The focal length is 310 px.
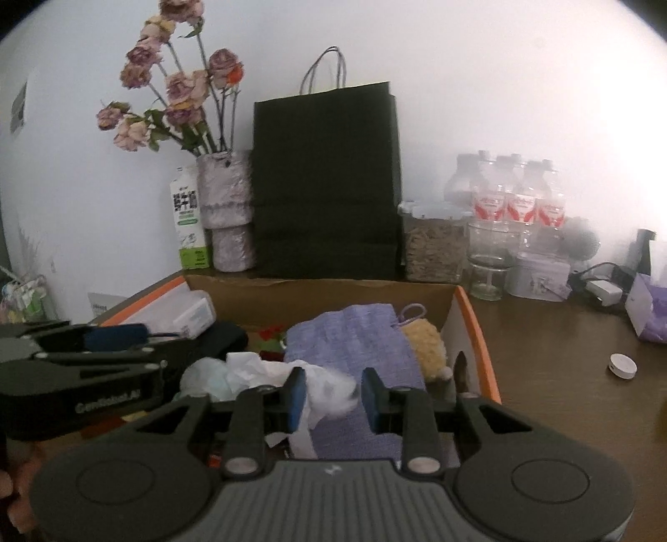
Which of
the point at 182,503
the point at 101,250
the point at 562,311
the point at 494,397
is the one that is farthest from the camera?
the point at 101,250

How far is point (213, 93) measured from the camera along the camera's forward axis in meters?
0.42

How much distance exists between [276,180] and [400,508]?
1.755 feet

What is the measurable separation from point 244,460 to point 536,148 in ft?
2.09

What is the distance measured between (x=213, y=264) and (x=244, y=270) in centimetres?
8.5

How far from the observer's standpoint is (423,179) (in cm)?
54.0

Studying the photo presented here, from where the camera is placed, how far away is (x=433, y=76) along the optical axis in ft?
1.46

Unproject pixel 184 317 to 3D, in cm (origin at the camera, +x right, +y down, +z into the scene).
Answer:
(-14.4, 1.6, 27.4)

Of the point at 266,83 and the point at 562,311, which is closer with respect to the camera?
the point at 562,311

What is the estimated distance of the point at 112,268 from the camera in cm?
90.9

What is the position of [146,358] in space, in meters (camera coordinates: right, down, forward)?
(-0.104, 0.032, 0.147)

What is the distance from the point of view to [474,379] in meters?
0.19

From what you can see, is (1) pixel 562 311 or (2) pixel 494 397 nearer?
(2) pixel 494 397

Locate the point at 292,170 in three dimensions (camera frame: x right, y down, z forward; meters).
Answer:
(-0.072, -0.222, 0.492)

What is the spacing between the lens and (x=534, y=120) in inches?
16.42

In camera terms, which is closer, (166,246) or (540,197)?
(540,197)

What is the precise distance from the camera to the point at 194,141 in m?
0.51

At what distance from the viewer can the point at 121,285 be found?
0.93m

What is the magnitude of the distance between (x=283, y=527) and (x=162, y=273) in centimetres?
94.9

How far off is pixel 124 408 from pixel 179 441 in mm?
73

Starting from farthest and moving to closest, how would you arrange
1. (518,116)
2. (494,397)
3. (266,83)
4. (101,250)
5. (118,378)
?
(101,250) → (266,83) → (518,116) → (494,397) → (118,378)

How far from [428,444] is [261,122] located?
0.56 m

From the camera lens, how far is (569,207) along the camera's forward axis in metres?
0.46
